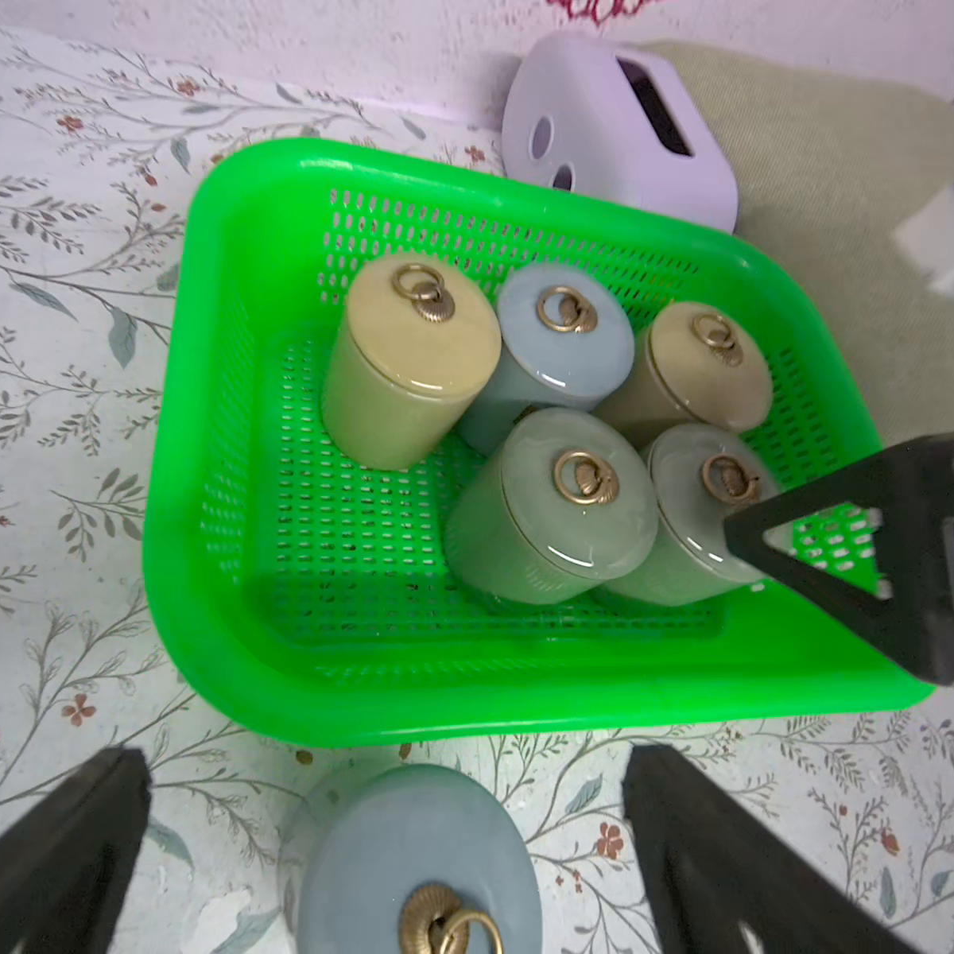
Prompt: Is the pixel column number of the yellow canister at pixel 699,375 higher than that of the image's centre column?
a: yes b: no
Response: a

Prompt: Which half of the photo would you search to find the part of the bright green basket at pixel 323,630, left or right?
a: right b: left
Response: b

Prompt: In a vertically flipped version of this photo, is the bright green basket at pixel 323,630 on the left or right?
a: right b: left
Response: b

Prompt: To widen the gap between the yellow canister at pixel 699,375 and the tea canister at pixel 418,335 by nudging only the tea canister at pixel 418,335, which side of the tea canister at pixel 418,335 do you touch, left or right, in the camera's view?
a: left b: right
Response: b

